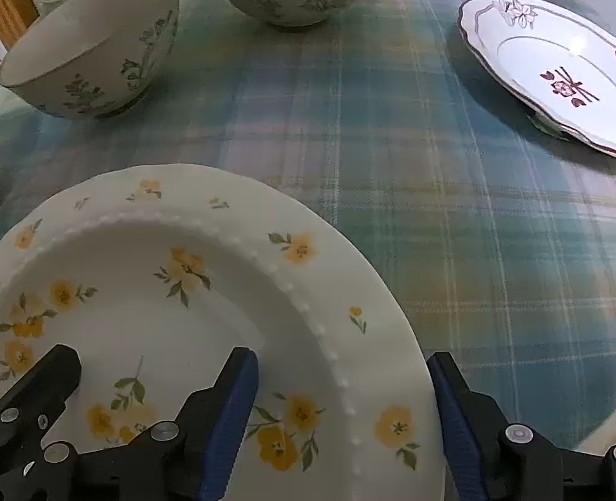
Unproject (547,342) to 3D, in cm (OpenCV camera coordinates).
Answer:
(10.0, 3.8, 13.2)

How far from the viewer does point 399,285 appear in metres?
0.150

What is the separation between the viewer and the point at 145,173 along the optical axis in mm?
141

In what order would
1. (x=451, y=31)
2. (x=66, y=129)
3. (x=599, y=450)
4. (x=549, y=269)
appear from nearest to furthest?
1. (x=599, y=450)
2. (x=549, y=269)
3. (x=66, y=129)
4. (x=451, y=31)

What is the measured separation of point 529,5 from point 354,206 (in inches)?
9.10

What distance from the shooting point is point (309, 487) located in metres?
0.101

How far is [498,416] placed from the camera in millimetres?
77

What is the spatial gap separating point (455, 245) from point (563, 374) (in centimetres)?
7.4

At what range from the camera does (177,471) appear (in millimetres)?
66

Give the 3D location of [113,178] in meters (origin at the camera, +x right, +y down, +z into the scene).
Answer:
(-0.081, -0.030, 0.141)

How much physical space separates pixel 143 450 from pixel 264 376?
6.0 centimetres

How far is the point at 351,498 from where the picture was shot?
0.285ft

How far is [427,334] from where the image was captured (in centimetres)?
14.0

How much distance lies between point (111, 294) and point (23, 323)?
47mm

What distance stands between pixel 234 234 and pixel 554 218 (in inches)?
5.92

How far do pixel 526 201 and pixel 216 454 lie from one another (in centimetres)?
17.2

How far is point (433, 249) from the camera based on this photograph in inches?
6.16

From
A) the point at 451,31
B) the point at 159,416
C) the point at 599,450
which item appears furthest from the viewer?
the point at 451,31

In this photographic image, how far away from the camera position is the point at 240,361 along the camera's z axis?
0.106 meters

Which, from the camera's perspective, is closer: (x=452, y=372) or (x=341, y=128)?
(x=452, y=372)

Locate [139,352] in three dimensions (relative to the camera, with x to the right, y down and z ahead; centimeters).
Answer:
(-6.5, 3.8, 13.3)

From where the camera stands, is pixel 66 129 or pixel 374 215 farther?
pixel 66 129
